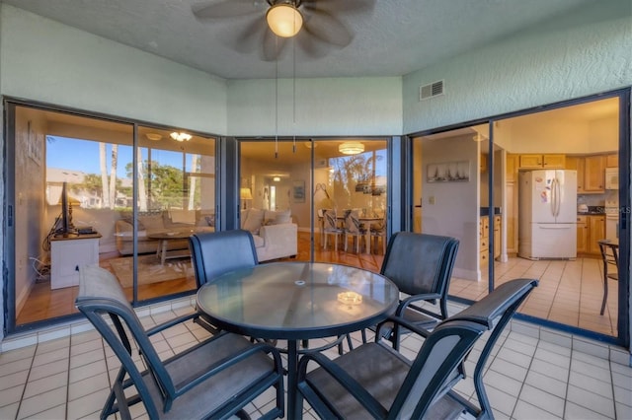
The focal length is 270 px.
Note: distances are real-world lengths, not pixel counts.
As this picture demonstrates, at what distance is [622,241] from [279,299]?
2.71 metres

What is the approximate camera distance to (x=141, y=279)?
12.7 feet

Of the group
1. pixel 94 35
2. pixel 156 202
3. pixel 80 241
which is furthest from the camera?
pixel 156 202

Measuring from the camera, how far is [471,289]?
355 centimetres

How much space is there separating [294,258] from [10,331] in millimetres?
3877

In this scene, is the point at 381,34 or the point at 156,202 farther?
the point at 156,202

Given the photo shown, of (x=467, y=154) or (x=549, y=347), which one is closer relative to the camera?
(x=549, y=347)

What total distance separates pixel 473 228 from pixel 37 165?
20.2 ft

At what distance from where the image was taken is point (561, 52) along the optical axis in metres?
2.30

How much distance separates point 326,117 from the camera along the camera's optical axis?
3.49 metres

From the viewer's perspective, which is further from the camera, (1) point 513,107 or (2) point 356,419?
(1) point 513,107

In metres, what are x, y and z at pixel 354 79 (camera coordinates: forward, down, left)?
(3.48, -1.71, -0.50)

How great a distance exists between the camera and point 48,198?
13.4 feet

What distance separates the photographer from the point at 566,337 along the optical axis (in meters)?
2.28

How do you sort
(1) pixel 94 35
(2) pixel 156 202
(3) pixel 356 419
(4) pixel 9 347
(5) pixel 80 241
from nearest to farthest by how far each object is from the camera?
1. (3) pixel 356 419
2. (4) pixel 9 347
3. (1) pixel 94 35
4. (5) pixel 80 241
5. (2) pixel 156 202

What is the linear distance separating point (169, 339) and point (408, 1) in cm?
348

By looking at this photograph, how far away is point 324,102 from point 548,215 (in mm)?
4469

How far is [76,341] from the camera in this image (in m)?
2.35

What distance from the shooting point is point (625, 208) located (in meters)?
2.08

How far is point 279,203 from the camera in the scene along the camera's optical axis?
722 cm

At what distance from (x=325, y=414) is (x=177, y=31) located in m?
3.21

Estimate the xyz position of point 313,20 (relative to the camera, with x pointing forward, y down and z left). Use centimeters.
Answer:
(234, -167, 2)

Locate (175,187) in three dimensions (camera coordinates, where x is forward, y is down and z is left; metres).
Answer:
(4.68, -0.39, 2.48)
